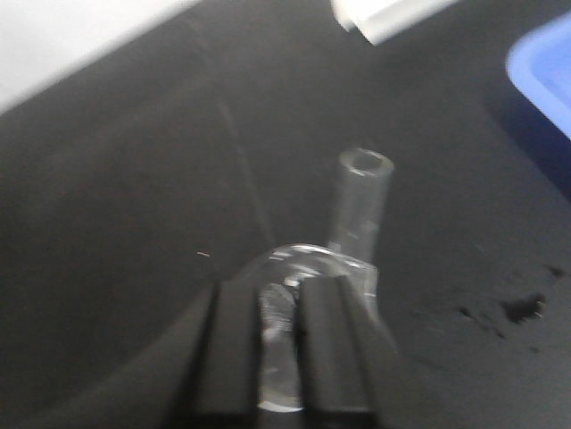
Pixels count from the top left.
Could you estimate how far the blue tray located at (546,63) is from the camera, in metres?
About 0.326 m.

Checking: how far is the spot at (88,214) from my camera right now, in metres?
About 0.475 m.

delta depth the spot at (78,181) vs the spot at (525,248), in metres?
About 0.220 m.

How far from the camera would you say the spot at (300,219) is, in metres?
About 0.367 m.

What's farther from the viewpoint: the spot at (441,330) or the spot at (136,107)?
The spot at (136,107).

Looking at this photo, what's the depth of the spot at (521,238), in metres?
About 0.294 m.

